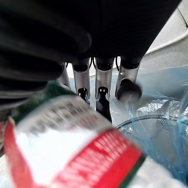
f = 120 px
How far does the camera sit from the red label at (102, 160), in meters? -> 0.055 meters.
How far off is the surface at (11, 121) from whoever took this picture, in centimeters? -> 6.3 centimeters.
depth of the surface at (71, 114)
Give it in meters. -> 0.067 meters.
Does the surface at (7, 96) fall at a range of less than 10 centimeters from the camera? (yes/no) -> Yes.
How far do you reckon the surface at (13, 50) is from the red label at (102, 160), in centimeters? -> 6.1 centimeters.
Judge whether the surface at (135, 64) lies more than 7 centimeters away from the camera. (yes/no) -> Yes.
